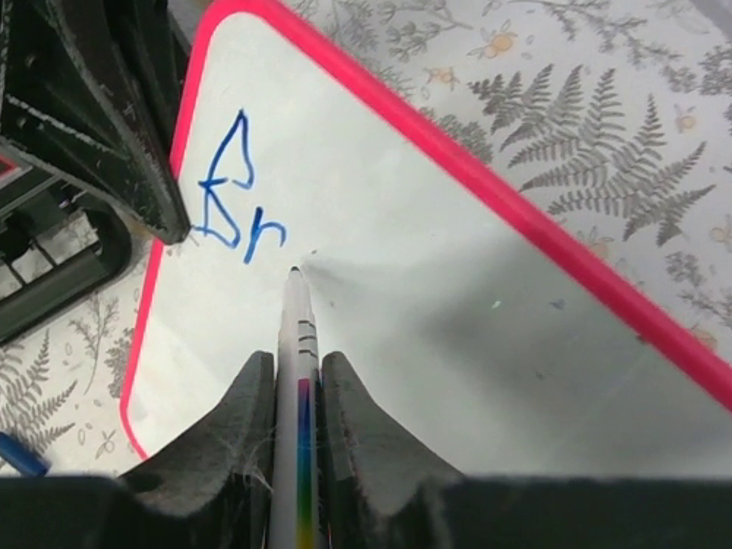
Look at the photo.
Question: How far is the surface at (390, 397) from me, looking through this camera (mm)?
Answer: 203 millimetres

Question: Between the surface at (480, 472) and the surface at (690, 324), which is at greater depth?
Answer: the surface at (690, 324)

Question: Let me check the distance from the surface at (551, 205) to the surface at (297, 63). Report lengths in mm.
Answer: 258 millimetres

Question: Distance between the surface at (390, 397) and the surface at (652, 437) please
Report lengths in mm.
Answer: 77 millimetres

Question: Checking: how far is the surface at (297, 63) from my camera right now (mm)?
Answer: 179 millimetres

